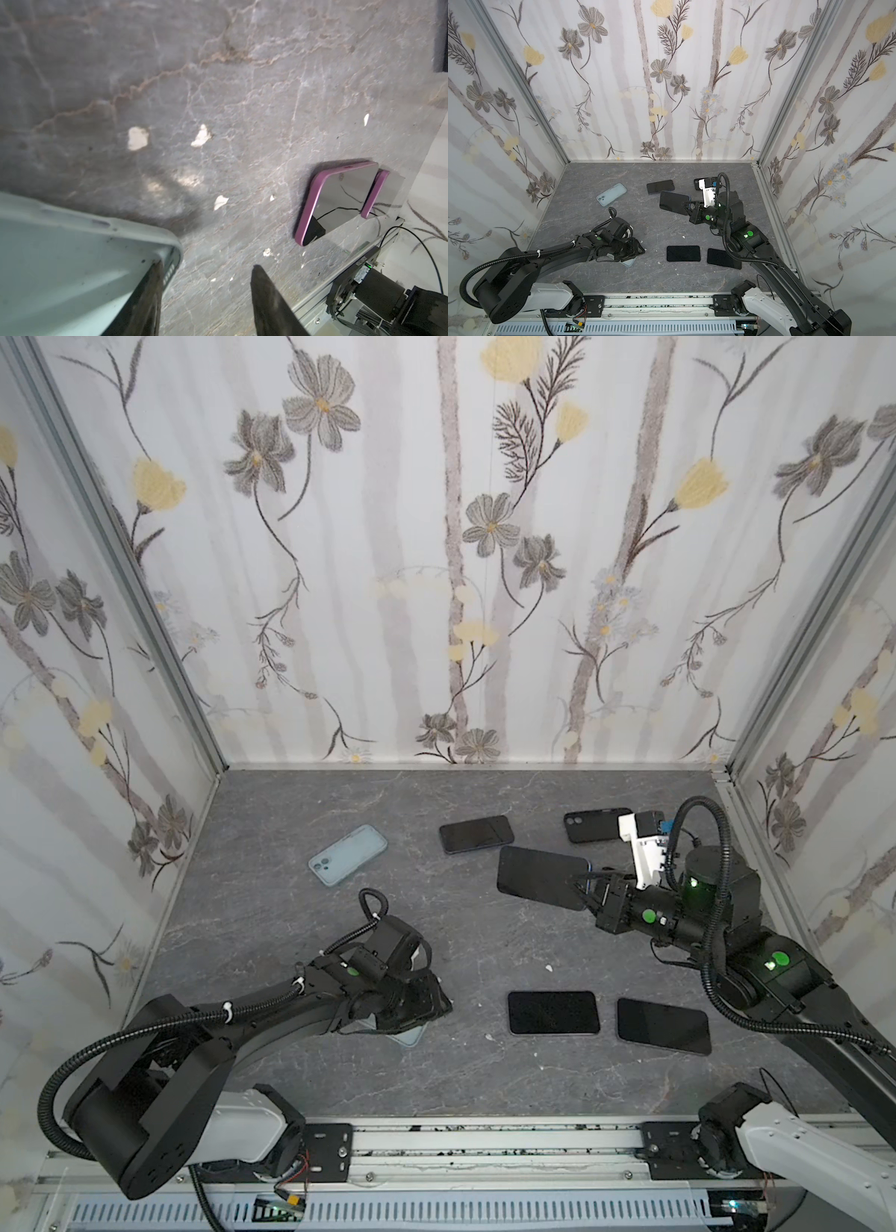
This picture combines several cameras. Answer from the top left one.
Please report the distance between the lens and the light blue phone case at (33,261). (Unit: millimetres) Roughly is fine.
About 67 mm.
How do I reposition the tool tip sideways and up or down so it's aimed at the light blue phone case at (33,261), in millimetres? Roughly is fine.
61 mm left, then 29 mm up.
